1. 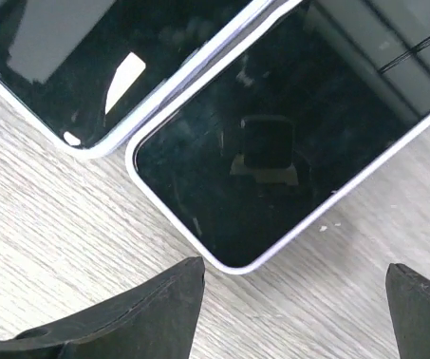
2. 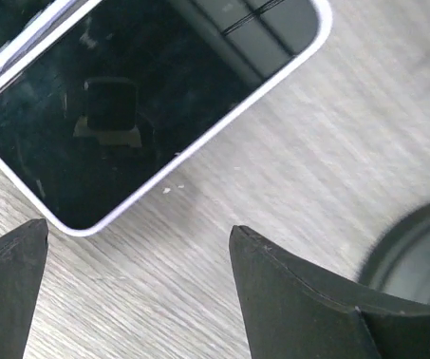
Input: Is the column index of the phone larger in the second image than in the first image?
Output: No
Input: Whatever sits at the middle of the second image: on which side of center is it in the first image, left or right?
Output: Right
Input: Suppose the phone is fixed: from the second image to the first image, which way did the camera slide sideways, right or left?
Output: Left
